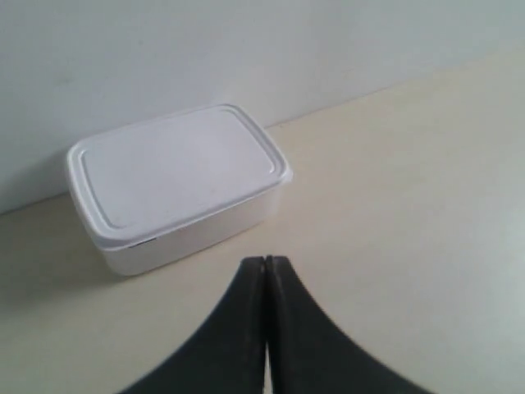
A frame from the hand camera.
Give me the width of the container at (176, 176), please. (in centimeters) Round it. Leave out the unit.
=> 19
